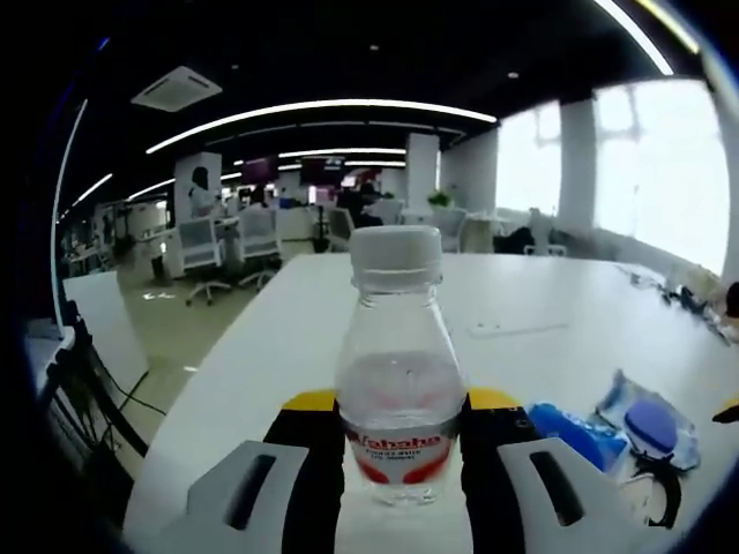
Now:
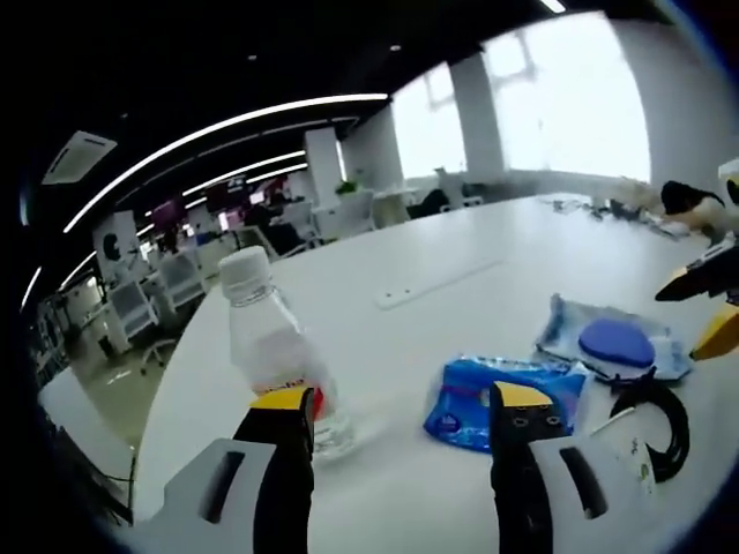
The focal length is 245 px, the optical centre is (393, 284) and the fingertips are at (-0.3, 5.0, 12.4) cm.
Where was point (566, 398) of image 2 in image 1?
[607, 455]
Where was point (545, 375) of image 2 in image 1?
[596, 434]
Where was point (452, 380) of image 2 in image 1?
[537, 421]
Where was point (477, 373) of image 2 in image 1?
[555, 418]
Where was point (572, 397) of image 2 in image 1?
[612, 456]
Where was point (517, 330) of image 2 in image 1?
[583, 392]
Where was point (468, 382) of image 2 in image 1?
[549, 426]
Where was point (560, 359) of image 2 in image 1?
[609, 425]
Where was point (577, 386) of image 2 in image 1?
[618, 449]
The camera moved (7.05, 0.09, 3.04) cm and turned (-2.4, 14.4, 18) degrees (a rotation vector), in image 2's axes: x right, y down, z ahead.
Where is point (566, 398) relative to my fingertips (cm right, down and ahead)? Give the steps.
Match in image 1: (607, 455)
Lens distortion: too large to triangulate
Depth by eye ≈ 14.7 cm
Right of the camera ≈ 14.1 cm
Down from the camera ≈ 9.4 cm
Offset = (right, down, depth) − fingertips = (14.1, 9.4, 14.7) − (-0.3, 5.0, 12.4) = (14.4, 4.4, 2.3) cm
Is that point where the fingertips would close? no
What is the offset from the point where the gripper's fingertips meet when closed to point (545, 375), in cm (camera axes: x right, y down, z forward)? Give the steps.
Match in image 1: (596, 434)
Lens distortion: too large to triangulate
Depth by eye ≈ 18.1 cm
Right of the camera ≈ 13.8 cm
Down from the camera ≈ 8.3 cm
Offset = (right, down, depth) − fingertips = (13.8, 8.3, 18.1) − (-0.3, 5.0, 12.4) = (14.1, 3.3, 5.7) cm
Is that point where the fingertips would close? no
